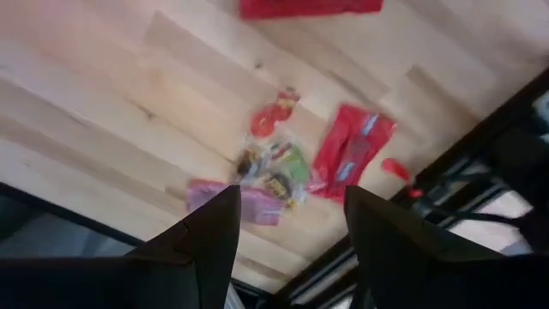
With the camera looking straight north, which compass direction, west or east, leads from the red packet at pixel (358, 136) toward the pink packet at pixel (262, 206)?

west

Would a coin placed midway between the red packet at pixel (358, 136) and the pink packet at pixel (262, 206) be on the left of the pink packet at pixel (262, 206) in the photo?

no

